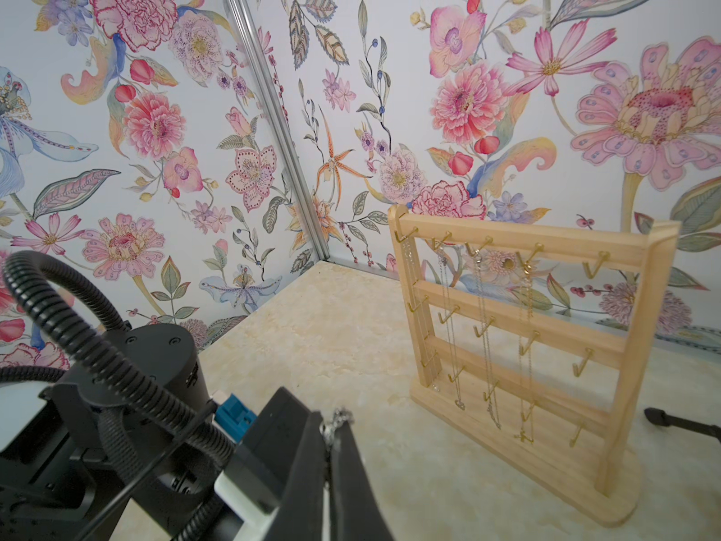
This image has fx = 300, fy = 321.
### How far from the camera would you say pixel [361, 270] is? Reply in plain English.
From where the picture was taken, pixel [361, 270] is about 882mm away.

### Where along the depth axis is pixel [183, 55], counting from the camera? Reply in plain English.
The estimated depth of pixel [183, 55] from the camera is 624mm.

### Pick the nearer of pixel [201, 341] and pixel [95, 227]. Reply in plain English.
In the comparison between pixel [201, 341] and pixel [95, 227], the closer to the camera is pixel [95, 227].

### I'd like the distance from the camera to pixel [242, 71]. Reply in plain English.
Pixel [242, 71] lies at roughly 723mm from the camera.

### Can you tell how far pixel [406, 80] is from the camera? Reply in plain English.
Measured from the camera, pixel [406, 80] is 536mm away.

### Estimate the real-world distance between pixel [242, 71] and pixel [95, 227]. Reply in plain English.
The estimated distance from pixel [95, 227] to pixel [242, 71] is 488mm.

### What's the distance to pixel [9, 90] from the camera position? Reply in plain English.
From where the picture was taken, pixel [9, 90] is about 442mm away.

